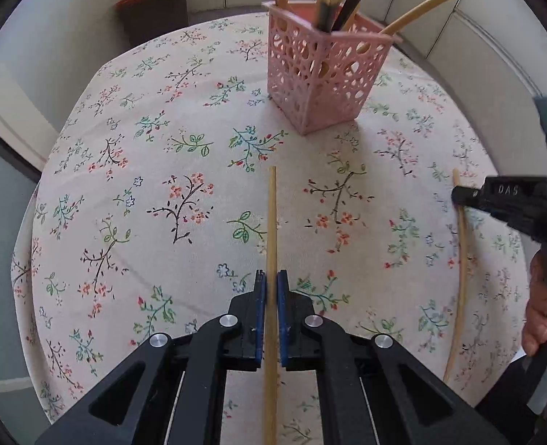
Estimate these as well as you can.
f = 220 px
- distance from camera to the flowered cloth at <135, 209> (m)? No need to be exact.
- 0.16 metres.
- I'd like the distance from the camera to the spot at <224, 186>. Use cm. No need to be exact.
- 17 centimetres.
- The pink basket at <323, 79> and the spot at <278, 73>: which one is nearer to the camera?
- The pink basket at <323, 79>.
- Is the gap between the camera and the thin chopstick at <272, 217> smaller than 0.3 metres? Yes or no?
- Yes.
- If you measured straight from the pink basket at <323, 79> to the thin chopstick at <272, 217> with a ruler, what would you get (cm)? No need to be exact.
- 10 centimetres.
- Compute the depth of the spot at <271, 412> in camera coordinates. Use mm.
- 96 millimetres.
